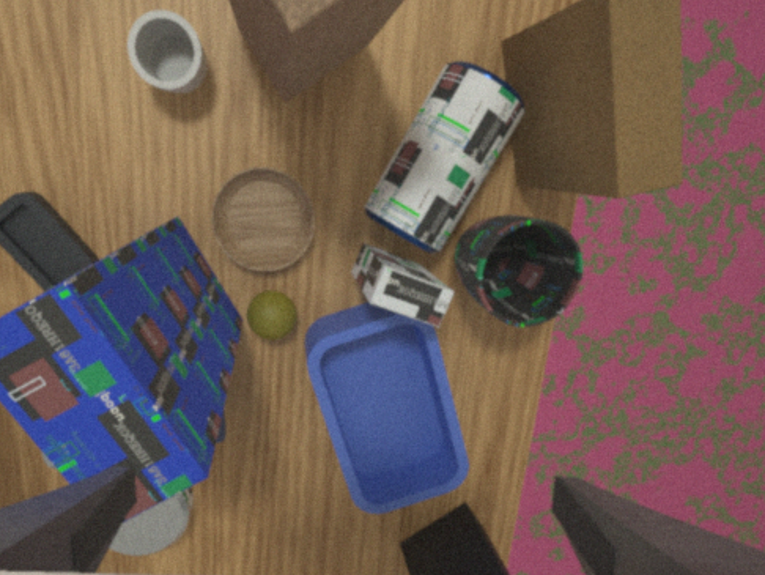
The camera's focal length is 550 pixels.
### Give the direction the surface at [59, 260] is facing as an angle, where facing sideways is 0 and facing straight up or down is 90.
90 degrees

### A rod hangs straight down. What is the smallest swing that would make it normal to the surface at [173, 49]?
0 degrees

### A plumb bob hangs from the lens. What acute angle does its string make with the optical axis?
17 degrees

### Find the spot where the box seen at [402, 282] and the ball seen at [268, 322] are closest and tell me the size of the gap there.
5.3 cm

